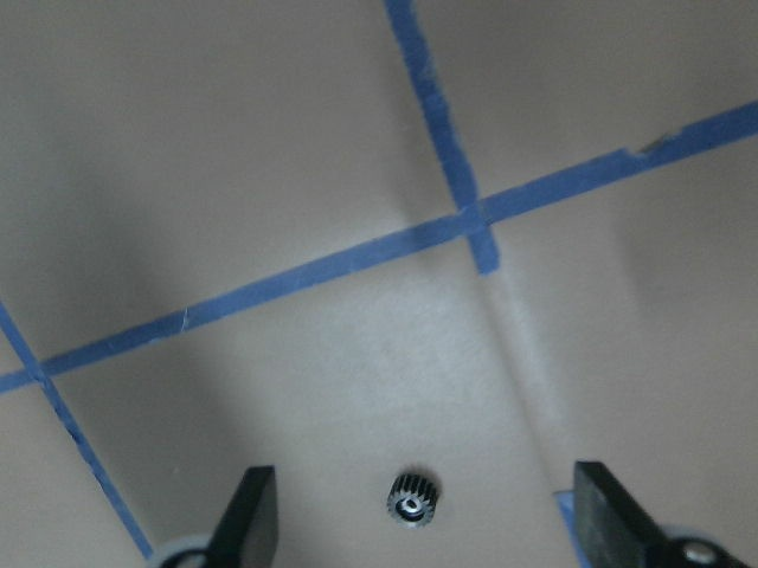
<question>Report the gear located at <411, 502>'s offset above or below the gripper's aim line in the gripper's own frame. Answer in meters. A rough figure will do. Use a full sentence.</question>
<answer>The up/down offset of the gear located at <411, 502> from the tool axis, in the gripper's own frame, is 0.05m down.</answer>
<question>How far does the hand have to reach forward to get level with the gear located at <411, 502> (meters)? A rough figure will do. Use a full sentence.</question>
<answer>The gripper's remaining advance to be level with the gear located at <411, 502> is 0.09m.</answer>
